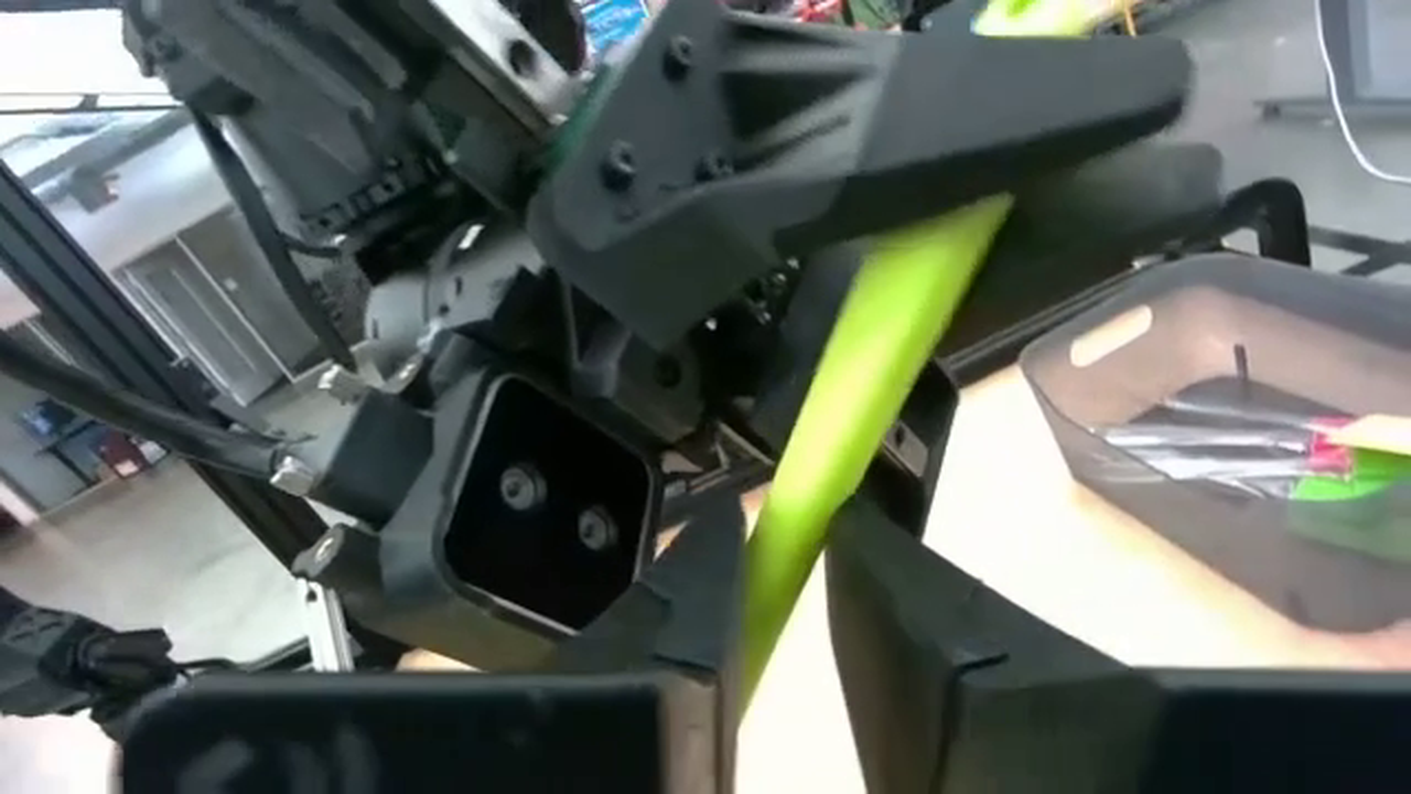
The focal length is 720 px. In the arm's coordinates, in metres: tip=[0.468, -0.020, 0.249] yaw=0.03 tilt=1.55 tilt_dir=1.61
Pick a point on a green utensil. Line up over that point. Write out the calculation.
Green utensil: at (849, 420)
Spot straight below the gripper: (778, 522)
Gap right in the image ≈ 0.016 m
Gap up in the image ≈ -0.003 m
Image right, in the arm's axes = (cos(yaw), sin(yaw)) = (cos(0.03), sin(0.03)) = (1.000, 0.030)
Image up, in the arm's axes = (-sin(yaw), cos(yaw)) = (-0.030, 1.000)
Move = gap right · image right + gap up · image up = 0.016 · (1.000, 0.030) + (-0.003) · (-0.030, 1.000) = (0.016, -0.003) m
Target = tip + move = (0.468, -0.020) + (0.016, -0.003) = (0.484, -0.023) m
Length of the move = √(0.016² + (-0.003)²) = 0.016 m
Lined up before the move (within 0.02 m)? 0.016 < 0.02, so yes
